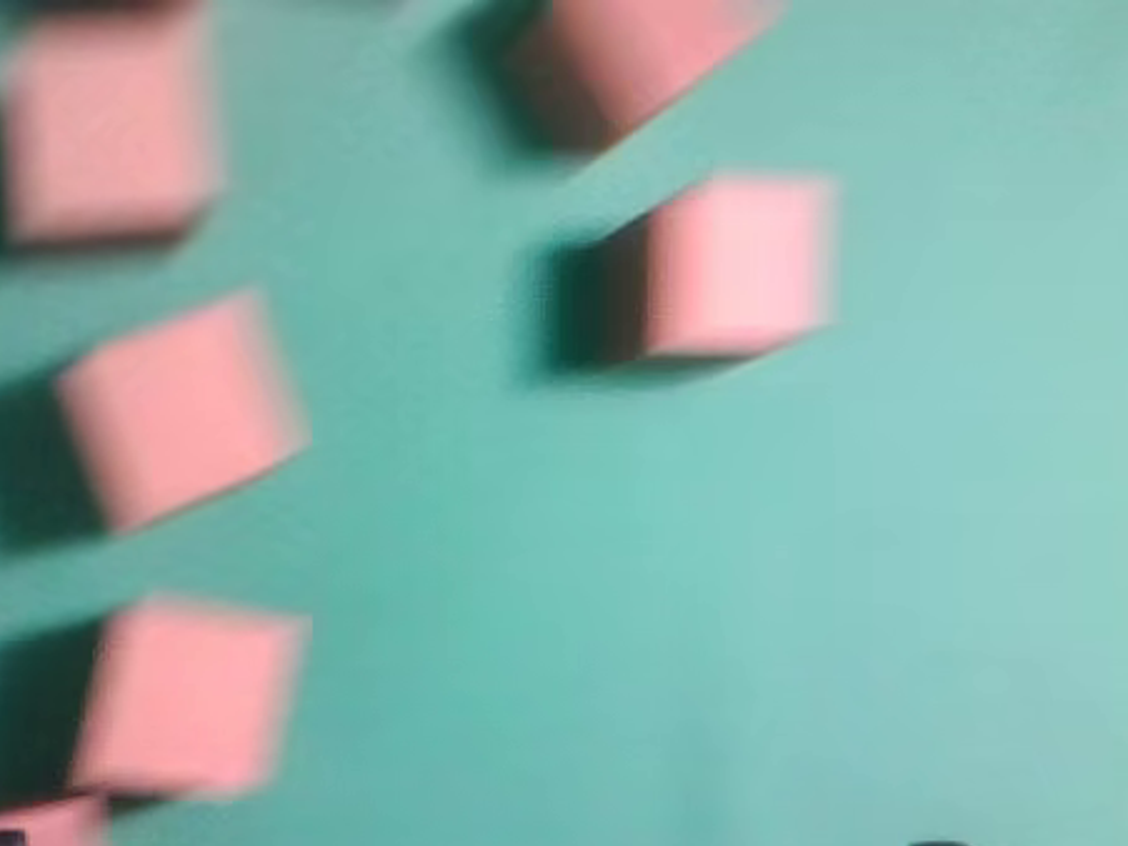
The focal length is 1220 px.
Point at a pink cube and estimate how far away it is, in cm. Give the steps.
Pixel: (181, 406)
Edge pixels: (149, 328), (214, 491)
Apparent span = √((214 − 149)² + (491 − 328)²) = 175 px
True span ≈ 3.5 cm
Depth = focal length × true span / apparent span = 1220 × 3.5 / 175 = 24.4 cm
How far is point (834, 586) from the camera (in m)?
0.342
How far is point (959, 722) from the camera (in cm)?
35.4
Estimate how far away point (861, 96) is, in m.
0.358
